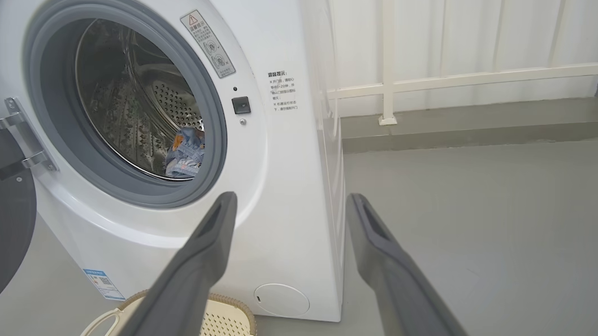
Input: How far from the camera would you say the spot at 320,59 is (cm)?
Output: 37 cm
Input: If I drew a straight line from the spot at 171,236 to the spot at 561,265, how long would it be (cm)?
Output: 80 cm
Input: Let me know the depth of the spot at 171,236. Answer in cm.
Output: 50 cm
